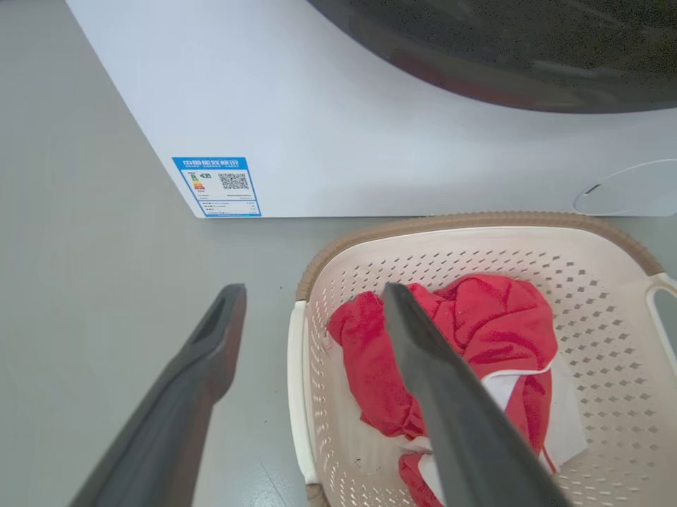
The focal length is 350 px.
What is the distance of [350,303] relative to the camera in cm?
38.4

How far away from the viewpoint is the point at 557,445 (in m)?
0.33

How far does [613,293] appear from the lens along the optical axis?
0.31 metres

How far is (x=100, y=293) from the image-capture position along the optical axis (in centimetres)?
41.2

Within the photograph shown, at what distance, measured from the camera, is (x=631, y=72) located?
20.8cm

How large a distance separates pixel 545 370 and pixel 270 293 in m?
0.29

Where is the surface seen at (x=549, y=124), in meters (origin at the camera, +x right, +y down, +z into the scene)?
(0.175, -0.108, 0.298)

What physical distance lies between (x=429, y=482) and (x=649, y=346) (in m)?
0.22

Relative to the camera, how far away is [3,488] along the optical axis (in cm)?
31.4

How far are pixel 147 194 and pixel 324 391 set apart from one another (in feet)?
1.19

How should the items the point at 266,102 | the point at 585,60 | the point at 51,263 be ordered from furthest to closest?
the point at 51,263 > the point at 266,102 > the point at 585,60

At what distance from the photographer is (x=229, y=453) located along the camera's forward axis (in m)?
0.34

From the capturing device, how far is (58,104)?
1.770 ft

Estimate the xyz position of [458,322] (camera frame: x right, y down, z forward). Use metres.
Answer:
(0.119, 0.069, 0.351)

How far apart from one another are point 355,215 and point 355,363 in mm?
176

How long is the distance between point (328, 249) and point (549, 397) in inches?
9.55

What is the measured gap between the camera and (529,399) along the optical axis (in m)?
0.30

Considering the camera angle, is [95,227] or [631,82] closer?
[631,82]

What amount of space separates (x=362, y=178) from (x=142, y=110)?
20.8 cm

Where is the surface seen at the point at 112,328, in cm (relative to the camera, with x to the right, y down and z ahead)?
(-27.0, 9.0, 39.4)

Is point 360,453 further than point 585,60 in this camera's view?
Yes

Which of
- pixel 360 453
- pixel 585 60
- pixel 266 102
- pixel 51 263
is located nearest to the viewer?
pixel 585 60

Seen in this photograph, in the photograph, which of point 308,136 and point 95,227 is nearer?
point 308,136
